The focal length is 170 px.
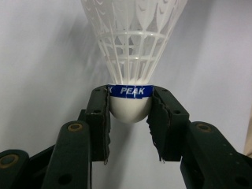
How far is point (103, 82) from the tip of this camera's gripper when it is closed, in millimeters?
31

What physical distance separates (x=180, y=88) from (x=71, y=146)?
0.353ft

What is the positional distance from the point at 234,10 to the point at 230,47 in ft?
0.12

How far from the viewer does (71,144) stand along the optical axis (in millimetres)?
60

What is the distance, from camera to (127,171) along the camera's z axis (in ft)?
0.42

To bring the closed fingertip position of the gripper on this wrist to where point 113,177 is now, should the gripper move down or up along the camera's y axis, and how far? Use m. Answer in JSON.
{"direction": "down", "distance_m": 0.054}

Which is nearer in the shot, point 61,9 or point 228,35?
point 61,9

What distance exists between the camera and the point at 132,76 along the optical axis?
7.5 centimetres

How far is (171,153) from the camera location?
0.262ft

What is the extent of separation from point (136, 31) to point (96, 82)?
0.233 feet

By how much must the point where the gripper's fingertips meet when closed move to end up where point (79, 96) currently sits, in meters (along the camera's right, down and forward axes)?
(-0.037, -0.006, 0.013)

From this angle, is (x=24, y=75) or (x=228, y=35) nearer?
(x=24, y=75)

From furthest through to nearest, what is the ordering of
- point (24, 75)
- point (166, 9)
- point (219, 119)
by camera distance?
1. point (219, 119)
2. point (24, 75)
3. point (166, 9)

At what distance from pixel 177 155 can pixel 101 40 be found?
63mm

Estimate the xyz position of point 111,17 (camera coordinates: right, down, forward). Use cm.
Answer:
(-0.6, -3.0, 6.7)

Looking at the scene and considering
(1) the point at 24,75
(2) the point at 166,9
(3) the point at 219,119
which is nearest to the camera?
(2) the point at 166,9

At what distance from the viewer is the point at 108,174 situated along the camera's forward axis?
125 mm

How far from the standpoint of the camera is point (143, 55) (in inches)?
2.84

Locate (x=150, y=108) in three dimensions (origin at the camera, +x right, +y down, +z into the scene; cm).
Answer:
(1.3, 0.7, 9.2)

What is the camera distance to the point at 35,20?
0.13 metres

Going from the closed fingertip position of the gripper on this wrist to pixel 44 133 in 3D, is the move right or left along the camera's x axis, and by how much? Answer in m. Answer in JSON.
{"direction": "left", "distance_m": 0.060}

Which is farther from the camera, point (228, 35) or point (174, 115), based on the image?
point (228, 35)

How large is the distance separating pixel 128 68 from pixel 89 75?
6.5cm

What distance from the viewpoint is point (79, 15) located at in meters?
0.14

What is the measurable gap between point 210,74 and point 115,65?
10.6 cm

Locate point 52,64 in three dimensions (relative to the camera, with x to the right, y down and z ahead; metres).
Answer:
(-0.056, -0.023, 0.126)

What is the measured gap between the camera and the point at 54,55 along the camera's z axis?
12.7 centimetres
